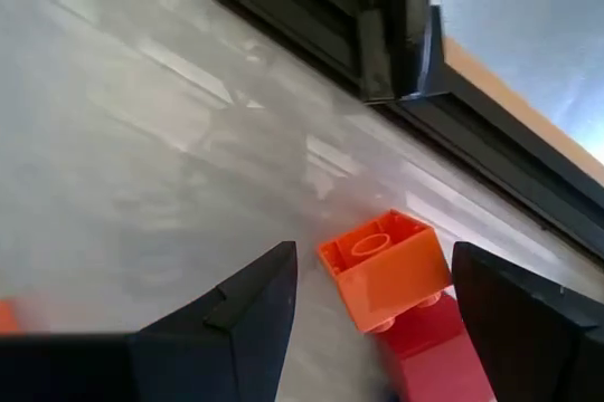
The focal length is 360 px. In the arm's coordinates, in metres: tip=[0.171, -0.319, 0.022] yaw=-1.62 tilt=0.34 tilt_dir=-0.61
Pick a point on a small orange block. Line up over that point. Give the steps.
Small orange block: at (385, 261)
Where the gripper would land: (370, 261)
Offset right in the picture ≈ 0.001 m
Offset up in the picture ≈ 0.002 m
Picture right, in the arm's axes = (cos(yaw), sin(yaw)) = (cos(-1.62), sin(-1.62)) = (-0.049, -0.999)
Picture up, in the arm's axes = (-sin(yaw), cos(yaw)) = (0.999, -0.049)
Move = offset right × picture right + offset up × picture up = 0.001 × (-0.049, -0.999) + 0.002 × (0.999, -0.049) = (0.002, -0.001) m
New position = tip + move = (0.171, -0.319) + (0.002, -0.001) = (0.173, -0.320) m
Length of the move = √(0.002² + (-0.001)²) = 0.002 m
Lined up to begin with (within 0.02 m)? 0.002 < 0.02, so yes
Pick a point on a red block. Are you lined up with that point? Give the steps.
Red block: at (434, 369)
Where the gripper would land: (370, 261)
Offset right in the picture ≈ 0.019 m
Offset up in the picture ≈ -0.033 m
Picture right, in the arm's axes = (cos(yaw), sin(yaw)) = (cos(-1.62), sin(-1.62)) = (-0.049, -0.999)
Picture up, in the arm's axes = (-sin(yaw), cos(yaw)) = (0.999, -0.049)
Move = offset right × picture right + offset up × picture up = 0.019 × (-0.049, -0.999) + (-0.033) × (0.999, -0.049) = (-0.034, -0.017) m
New position = tip + move = (0.171, -0.319) + (-0.034, -0.017) = (0.137, -0.336) m
Length of the move = √((-0.034)² + (-0.017)²) = 0.038 m
Lined up (within 0.02 m)? 0.038 ≥ 0.02, so no
